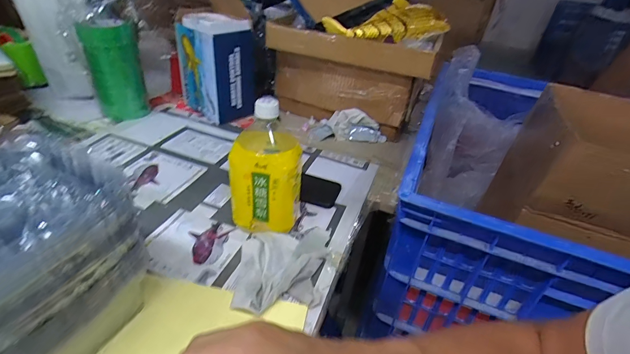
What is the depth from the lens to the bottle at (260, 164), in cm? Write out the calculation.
Edges: (264, 96), (264, 231)
True size parallel to the image plane: about 19.8 cm
Apparent size = 231 - 96 = 135 px
Focal length: about 340 px
Distance = focal length * true size / apparent size = 340 * 19.8 / 135 = 49.9 cm
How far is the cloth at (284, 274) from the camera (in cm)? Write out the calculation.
Edges: (241, 254), (328, 254)
True size parallel to the image plane: about 11.9 cm
Apparent size = 328 - 241 = 87 px
Distance = focal length * true size / apparent size = 340 * 11.9 / 87 = 46.5 cm
